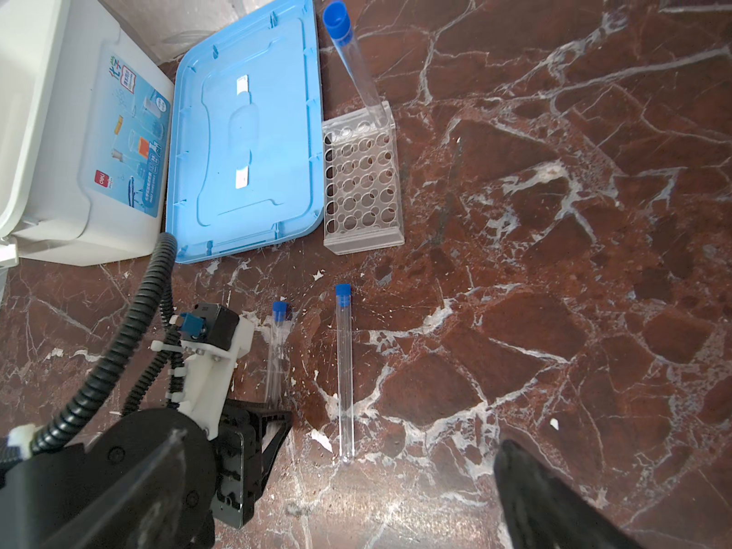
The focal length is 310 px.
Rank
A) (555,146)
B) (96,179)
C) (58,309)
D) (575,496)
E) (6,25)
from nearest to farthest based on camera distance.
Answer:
(575,496) → (555,146) → (96,179) → (6,25) → (58,309)

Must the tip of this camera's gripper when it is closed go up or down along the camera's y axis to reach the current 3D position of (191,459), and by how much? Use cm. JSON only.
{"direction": "down", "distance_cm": 3.4}

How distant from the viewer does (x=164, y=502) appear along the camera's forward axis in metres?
0.078

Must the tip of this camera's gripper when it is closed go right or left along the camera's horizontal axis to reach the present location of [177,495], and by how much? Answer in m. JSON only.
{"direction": "left", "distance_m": 0.044}

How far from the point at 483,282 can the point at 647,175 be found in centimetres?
14.4

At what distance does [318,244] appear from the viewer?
1.154 ft

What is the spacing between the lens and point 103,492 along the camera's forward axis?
112 millimetres

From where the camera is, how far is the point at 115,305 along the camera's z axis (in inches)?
17.20

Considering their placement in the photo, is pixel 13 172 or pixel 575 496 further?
pixel 13 172

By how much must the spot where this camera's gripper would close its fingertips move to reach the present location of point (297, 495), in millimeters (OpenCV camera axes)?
(-59, 155, 208)

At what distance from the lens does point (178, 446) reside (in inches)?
3.38

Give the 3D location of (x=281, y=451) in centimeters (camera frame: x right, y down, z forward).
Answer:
(-9.0, 17.4, 31.6)

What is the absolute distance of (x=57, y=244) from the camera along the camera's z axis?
1.113 ft

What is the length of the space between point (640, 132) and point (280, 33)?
1.405 ft

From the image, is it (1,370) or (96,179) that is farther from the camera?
(1,370)

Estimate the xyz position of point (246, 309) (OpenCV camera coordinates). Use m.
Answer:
(-0.146, 0.039, 0.364)

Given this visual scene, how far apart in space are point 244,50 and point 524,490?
0.556 m

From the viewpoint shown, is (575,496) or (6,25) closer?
(575,496)

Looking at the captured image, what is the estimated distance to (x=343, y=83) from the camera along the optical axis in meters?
0.384

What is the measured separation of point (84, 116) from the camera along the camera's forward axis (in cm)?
33.2

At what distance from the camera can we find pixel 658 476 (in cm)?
23.4

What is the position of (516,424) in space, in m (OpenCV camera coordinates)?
(0.120, 0.114, 0.263)

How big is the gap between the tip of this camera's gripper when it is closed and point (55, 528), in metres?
0.105

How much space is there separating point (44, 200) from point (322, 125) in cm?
29.8

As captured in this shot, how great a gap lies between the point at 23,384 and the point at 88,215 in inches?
15.17

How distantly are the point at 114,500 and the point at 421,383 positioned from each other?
0.831 ft

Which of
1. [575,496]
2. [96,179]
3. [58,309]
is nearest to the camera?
[575,496]
